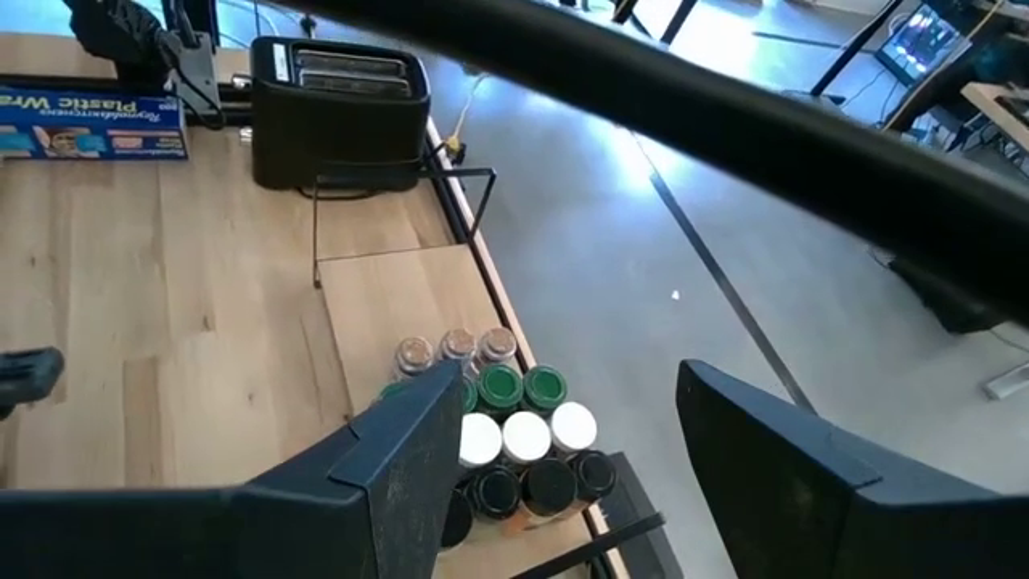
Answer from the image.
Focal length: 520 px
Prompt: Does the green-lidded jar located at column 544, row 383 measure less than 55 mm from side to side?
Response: yes

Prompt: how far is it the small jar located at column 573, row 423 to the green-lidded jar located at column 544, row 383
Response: around 47 mm

